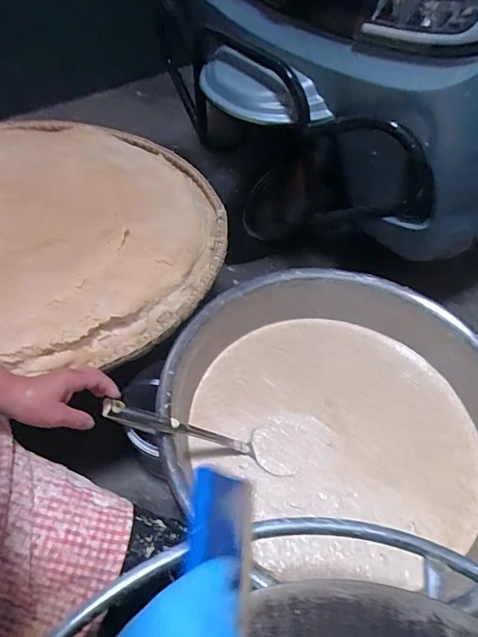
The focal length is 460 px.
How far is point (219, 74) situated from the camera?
118.9 cm

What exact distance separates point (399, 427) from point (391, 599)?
439 mm

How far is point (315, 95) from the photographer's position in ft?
3.47

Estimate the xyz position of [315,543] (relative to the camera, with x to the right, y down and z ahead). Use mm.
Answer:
(115, 339, 695)

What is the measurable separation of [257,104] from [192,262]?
0.42 metres

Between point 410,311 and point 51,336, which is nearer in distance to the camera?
point 51,336

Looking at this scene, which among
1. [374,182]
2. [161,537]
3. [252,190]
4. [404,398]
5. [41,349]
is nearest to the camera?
[161,537]

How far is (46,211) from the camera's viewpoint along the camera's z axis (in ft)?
3.12

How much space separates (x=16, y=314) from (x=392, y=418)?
0.68m

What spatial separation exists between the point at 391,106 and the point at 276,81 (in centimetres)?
27.2

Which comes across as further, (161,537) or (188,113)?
(188,113)

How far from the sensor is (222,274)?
1536mm

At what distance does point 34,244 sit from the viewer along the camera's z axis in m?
0.87

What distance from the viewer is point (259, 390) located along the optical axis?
867mm

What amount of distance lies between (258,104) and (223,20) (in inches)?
13.25

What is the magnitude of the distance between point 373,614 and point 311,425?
1.375ft

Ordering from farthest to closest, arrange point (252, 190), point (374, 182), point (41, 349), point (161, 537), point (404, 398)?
1. point (252, 190)
2. point (374, 182)
3. point (404, 398)
4. point (41, 349)
5. point (161, 537)

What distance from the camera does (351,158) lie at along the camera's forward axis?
1.04 m

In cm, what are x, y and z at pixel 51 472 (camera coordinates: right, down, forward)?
(-22.3, 18.4, 55.0)

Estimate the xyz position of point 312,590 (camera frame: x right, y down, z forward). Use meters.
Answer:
(0.068, 0.252, 0.425)

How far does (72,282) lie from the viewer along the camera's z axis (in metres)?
0.80

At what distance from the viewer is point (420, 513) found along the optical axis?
0.73m
